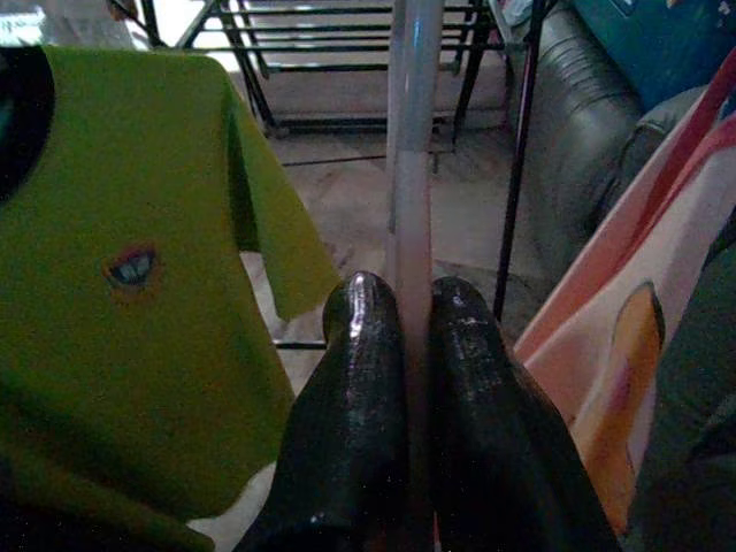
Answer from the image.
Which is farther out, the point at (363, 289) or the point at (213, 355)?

the point at (213, 355)

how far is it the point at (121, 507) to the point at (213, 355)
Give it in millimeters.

144 mm

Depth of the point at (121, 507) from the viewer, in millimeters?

378 mm

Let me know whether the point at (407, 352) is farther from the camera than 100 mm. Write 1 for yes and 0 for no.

0

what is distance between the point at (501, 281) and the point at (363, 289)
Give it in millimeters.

728 mm

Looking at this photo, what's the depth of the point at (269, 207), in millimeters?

329 mm

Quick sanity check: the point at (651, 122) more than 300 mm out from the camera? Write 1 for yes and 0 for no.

1

